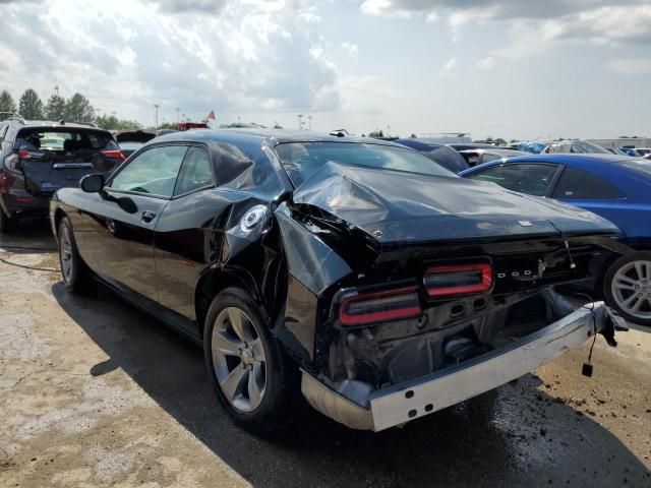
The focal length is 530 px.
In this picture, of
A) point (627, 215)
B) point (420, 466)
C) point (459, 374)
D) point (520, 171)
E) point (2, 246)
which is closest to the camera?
point (459, 374)

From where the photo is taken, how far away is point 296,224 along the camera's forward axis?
7.90ft

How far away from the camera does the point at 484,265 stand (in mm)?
2275

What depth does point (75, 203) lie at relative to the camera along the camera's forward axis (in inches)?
190

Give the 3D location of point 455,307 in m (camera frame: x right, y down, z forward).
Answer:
(0.58, 0.28, 2.37)

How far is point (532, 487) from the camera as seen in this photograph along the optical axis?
2469 mm

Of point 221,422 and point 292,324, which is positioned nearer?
point 292,324

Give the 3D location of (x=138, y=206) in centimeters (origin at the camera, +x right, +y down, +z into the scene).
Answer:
(-132, -26, 379)

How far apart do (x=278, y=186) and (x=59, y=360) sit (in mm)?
2139

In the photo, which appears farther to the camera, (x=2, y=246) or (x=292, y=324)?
(x=2, y=246)

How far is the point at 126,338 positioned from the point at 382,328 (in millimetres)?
2624

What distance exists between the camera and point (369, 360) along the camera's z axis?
223 cm

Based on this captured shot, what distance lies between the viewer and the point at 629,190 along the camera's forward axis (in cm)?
469

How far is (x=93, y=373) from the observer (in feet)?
11.5

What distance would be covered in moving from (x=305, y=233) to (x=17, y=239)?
7.07 m

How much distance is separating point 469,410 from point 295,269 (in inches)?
60.7

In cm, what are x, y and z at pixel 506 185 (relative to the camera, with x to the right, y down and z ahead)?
(194, -63, 574)

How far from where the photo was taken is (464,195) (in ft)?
8.82

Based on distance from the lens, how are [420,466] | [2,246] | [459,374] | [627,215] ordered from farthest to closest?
[2,246]
[627,215]
[420,466]
[459,374]

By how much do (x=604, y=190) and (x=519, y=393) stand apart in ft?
8.00

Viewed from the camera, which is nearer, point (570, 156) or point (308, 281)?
point (308, 281)

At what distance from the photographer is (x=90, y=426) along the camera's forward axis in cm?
289

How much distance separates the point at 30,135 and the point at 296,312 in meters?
6.99
